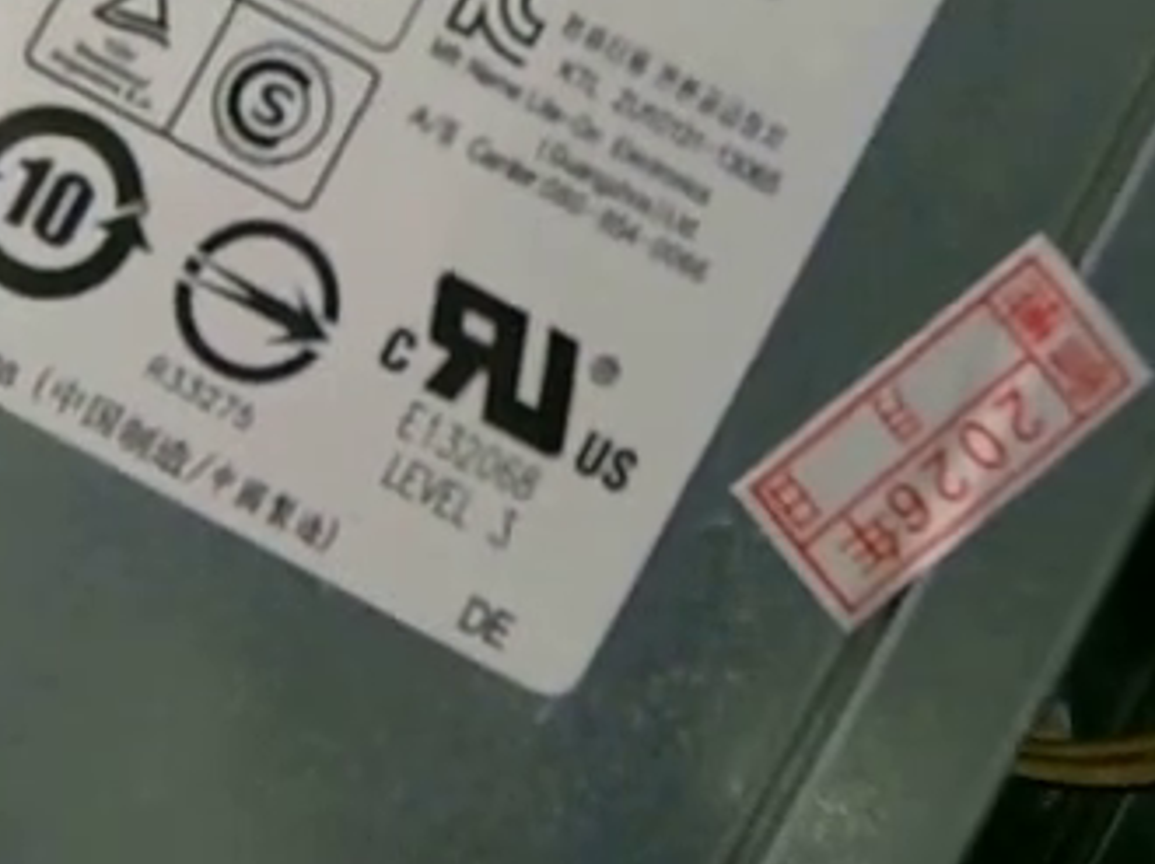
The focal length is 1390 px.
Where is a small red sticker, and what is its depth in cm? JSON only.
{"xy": [936, 438], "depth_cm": 5.1}
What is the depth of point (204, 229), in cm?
5.0
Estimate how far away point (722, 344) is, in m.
0.051
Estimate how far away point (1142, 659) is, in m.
0.206
